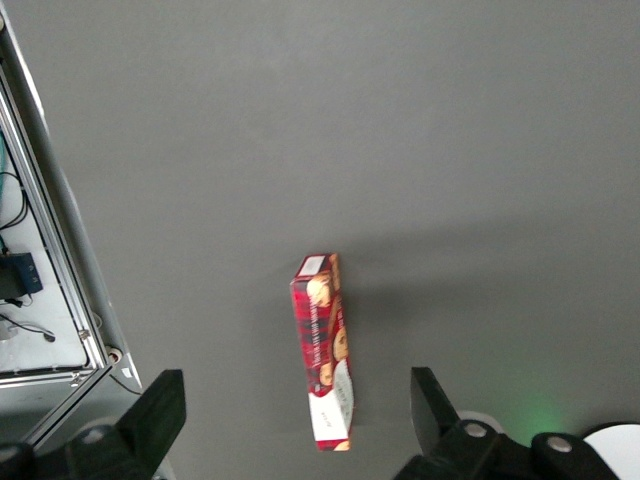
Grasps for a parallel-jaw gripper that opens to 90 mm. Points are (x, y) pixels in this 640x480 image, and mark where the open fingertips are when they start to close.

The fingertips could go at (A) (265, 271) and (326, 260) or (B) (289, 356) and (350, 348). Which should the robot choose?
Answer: B

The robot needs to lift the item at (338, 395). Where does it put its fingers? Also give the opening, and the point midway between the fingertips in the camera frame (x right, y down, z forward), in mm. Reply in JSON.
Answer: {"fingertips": [[289, 366], [350, 347]], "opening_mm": 82, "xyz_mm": [-4, 139, 483]}

